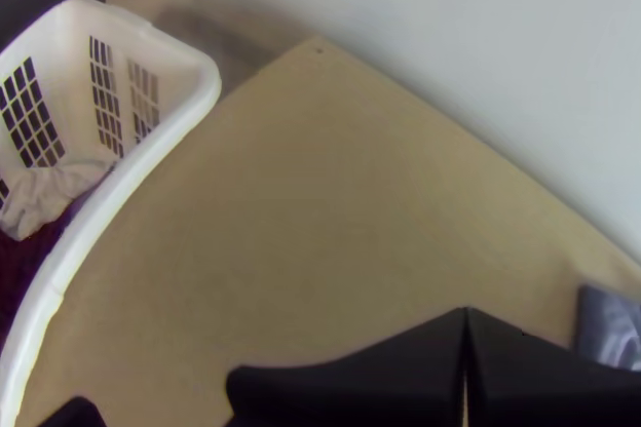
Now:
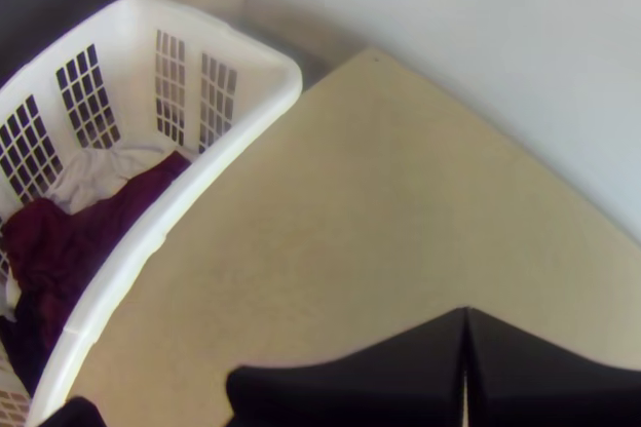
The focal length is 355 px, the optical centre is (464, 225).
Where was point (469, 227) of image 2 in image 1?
[423, 257]
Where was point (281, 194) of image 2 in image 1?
[187, 231]
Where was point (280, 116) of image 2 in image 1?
[194, 129]
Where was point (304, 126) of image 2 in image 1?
[220, 140]
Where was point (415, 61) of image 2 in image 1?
[372, 50]
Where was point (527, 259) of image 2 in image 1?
[497, 291]
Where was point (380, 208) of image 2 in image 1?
[307, 242]
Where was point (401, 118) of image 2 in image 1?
[341, 121]
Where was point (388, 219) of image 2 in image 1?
[317, 255]
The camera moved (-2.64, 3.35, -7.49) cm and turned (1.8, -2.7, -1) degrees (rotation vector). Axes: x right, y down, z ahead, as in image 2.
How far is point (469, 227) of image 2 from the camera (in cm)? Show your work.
Match in image 1: (423, 257)
Lens distortion: small
Without the rotation = (423, 257) rotated by (-1.8, 2.7, 1) degrees = (439, 268)
Parallax in y = 268 − 227 = 41 px
Pixels from centre = 268 − 225 = 43 px
Depth = (focal length × move down − pixels from centre × move ahead) / parallax = (355 × 3.35 − 43 × (-7.49)) / 41 = (1189.25 − (-322.07)) / 41 = 1511.32 / 41 = 36.9 cm
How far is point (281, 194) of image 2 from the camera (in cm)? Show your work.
Match in image 1: (187, 231)
Lens distortion: too large to triangulate
Estimated depth ≈ 27.4 cm
